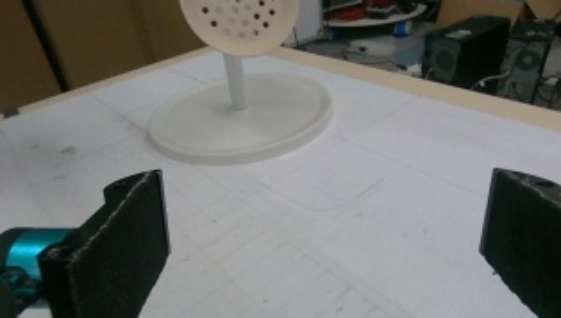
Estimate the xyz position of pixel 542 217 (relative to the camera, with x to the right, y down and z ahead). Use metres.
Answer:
(0.054, 0.012, 0.078)

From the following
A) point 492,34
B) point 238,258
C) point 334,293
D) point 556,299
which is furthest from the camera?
point 492,34

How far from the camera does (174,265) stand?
0.864 ft

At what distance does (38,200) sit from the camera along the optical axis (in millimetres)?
352

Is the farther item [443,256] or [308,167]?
[308,167]

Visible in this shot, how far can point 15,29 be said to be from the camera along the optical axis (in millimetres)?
1644

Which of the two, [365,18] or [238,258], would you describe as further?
[365,18]

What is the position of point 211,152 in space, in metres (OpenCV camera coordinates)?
(-0.065, -0.006, 0.369)

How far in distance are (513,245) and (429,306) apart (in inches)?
5.79

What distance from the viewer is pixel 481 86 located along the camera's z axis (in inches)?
63.22

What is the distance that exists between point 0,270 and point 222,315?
0.581 ft

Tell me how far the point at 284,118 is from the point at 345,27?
2806 mm

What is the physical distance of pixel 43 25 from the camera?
1.688 meters

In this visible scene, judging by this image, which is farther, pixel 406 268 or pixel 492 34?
pixel 492 34

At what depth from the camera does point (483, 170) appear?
31.6 cm

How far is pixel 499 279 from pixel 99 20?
1.919m

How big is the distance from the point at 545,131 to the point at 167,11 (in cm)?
189.8

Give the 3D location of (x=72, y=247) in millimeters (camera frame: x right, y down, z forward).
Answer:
(-35, 15, 65)

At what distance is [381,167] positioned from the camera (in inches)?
13.28

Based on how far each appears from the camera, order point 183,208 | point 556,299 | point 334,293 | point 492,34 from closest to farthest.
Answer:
point 556,299 < point 334,293 < point 183,208 < point 492,34

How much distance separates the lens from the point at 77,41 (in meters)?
1.724

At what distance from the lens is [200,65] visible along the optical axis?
634 millimetres

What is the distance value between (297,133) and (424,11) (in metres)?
3.046
